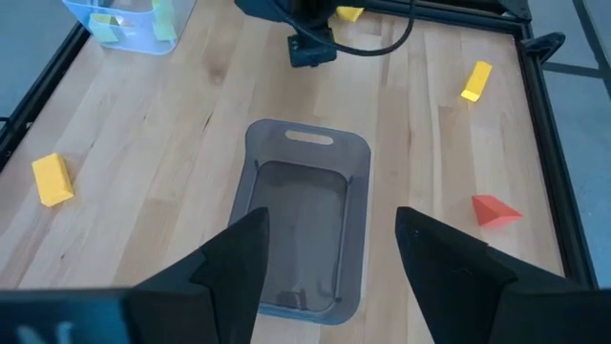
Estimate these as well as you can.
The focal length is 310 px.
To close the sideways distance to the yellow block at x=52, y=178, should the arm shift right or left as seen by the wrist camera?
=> left
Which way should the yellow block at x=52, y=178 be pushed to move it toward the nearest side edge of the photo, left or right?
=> left
